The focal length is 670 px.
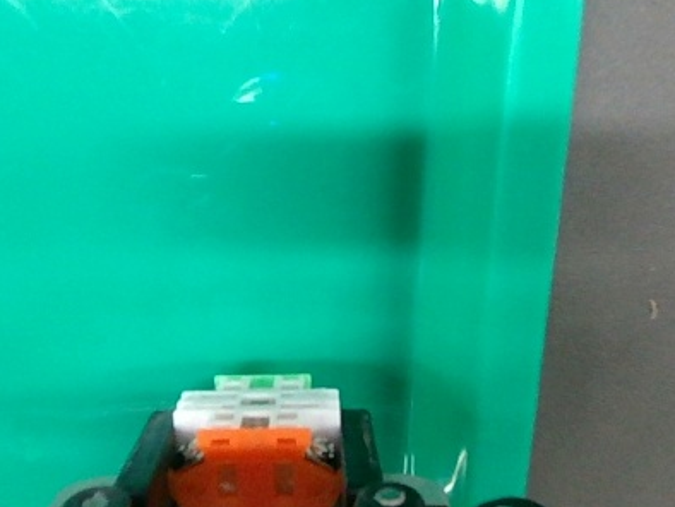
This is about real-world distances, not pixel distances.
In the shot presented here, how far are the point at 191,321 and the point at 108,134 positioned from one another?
2.08 inches

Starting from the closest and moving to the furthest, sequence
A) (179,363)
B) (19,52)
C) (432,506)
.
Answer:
(432,506)
(19,52)
(179,363)

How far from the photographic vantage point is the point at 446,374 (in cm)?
16.6

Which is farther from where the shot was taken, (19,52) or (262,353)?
(262,353)

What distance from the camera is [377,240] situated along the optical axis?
17.1 centimetres

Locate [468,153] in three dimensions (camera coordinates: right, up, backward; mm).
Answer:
(29, 22, -148)

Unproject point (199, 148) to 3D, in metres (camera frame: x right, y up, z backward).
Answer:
(-0.034, 0.026, -0.162)

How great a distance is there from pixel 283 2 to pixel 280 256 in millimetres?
62

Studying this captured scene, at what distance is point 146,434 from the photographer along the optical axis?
148mm

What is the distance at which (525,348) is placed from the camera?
152mm

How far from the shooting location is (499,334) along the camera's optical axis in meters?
0.151

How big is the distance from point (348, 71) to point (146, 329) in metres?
0.085

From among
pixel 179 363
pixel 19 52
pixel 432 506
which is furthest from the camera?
pixel 179 363

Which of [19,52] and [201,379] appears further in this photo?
[201,379]

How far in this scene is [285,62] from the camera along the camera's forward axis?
0.513 feet

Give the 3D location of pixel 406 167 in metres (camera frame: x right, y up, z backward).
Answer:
(0.017, 0.022, -0.166)

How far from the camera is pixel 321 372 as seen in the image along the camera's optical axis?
182mm

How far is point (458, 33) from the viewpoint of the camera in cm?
14.7

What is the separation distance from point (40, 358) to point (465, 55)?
5.27 inches

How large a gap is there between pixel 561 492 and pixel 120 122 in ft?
0.529

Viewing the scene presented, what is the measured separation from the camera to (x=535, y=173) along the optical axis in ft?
0.460

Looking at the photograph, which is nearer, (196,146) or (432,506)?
(432,506)

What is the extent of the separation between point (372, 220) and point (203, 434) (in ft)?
0.216
